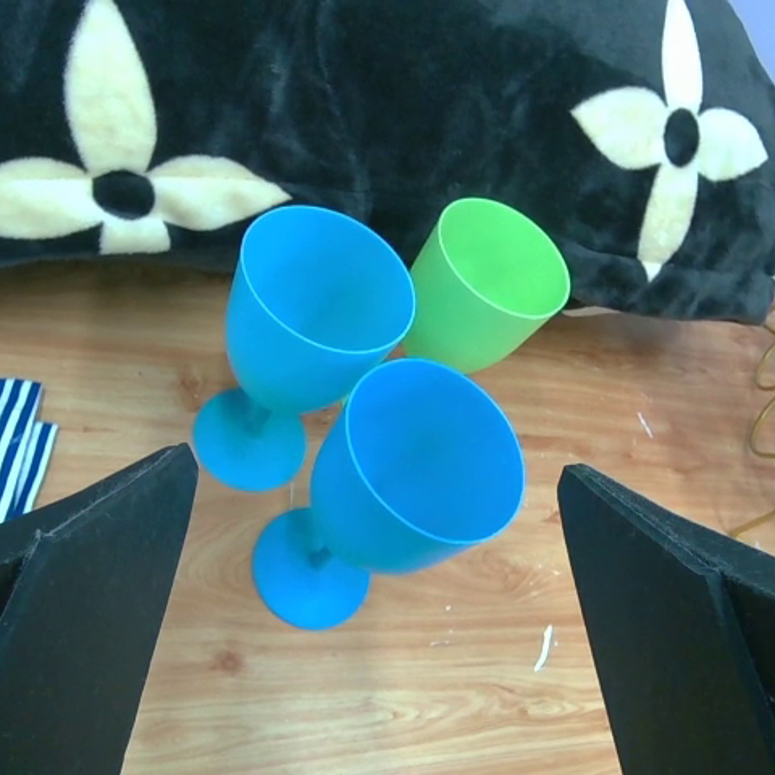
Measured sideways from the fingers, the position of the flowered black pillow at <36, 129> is 168 mm to the left.
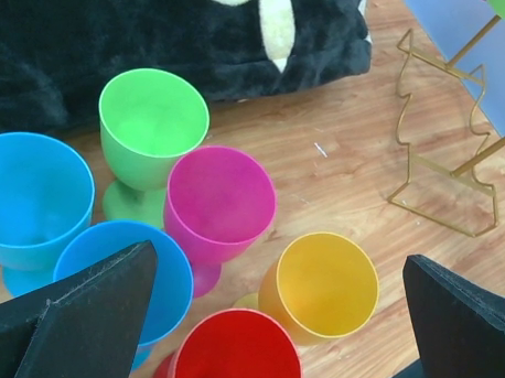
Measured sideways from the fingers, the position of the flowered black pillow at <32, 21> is 188 mm to the left.
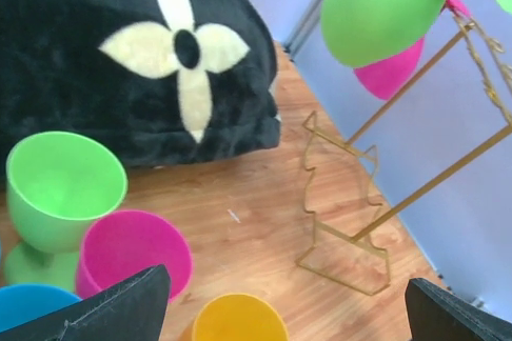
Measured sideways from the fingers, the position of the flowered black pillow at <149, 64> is 137 mm to the left.
